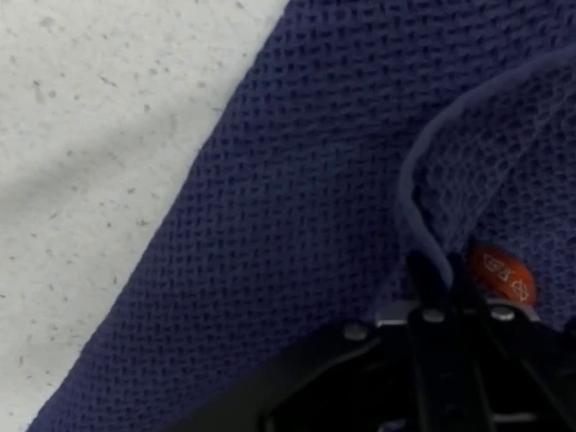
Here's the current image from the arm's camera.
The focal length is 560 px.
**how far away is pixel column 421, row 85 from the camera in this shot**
about 17.2 centimetres

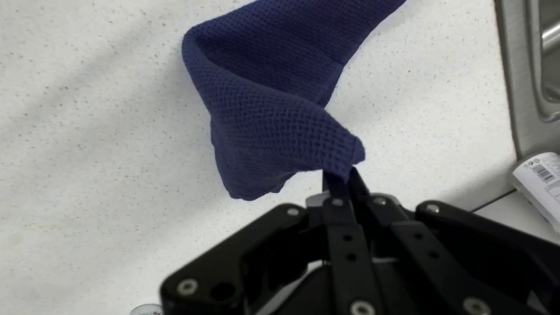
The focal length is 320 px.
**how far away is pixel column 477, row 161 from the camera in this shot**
about 46.9 centimetres

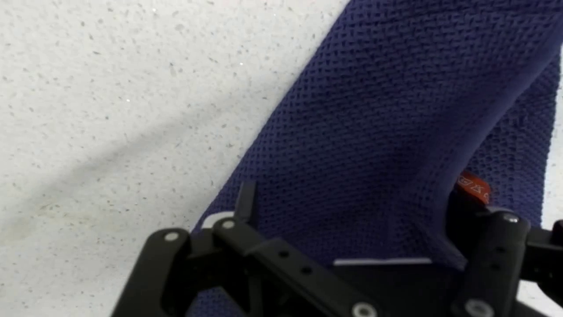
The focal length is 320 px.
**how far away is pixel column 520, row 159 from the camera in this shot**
about 19.9 centimetres

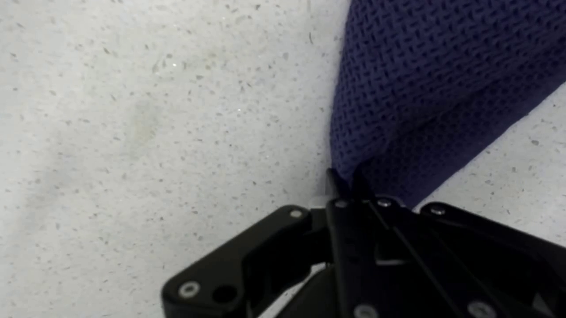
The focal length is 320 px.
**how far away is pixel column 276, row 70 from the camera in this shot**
about 16.1 centimetres

